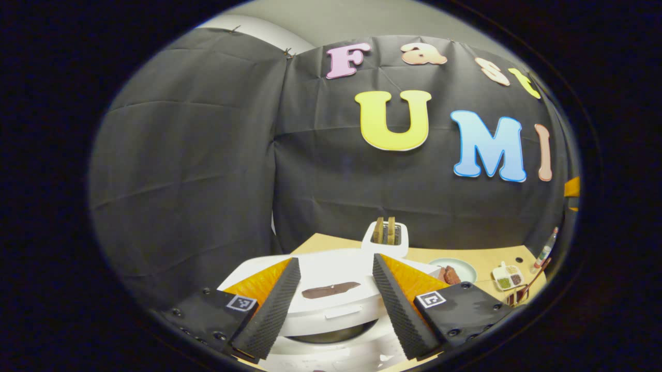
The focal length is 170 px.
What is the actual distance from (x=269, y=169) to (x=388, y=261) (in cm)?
90.2

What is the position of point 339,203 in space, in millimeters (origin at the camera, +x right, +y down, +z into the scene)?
(33, 80, 767)

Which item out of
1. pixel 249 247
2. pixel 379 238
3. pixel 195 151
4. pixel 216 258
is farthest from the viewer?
pixel 249 247

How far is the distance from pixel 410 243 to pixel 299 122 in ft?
2.939

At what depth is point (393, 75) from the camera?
57.8 cm

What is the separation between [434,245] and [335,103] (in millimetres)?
911

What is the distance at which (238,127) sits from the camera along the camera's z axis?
70.1 centimetres

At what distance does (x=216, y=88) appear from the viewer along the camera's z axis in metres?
0.529

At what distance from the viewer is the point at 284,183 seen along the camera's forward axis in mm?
899

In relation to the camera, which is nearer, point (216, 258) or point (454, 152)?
point (454, 152)

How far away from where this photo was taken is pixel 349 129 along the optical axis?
0.689 m

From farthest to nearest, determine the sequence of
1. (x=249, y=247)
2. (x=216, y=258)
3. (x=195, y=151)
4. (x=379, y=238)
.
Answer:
(x=249, y=247), (x=216, y=258), (x=195, y=151), (x=379, y=238)

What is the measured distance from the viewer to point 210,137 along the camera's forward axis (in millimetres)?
584

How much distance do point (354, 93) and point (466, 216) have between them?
0.819 metres

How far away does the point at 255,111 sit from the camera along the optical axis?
0.769 m

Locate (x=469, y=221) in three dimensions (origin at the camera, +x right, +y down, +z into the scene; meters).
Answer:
(0.594, 0.165, 0.513)

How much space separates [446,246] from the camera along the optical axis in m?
0.589

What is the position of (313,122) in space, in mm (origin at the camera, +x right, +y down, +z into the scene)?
(-96, -382, 784)

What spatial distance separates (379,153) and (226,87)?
0.869 meters

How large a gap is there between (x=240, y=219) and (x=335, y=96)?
34.55 inches

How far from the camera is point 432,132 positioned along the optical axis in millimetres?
535

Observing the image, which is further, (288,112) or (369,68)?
(288,112)

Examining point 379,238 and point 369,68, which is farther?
point 369,68
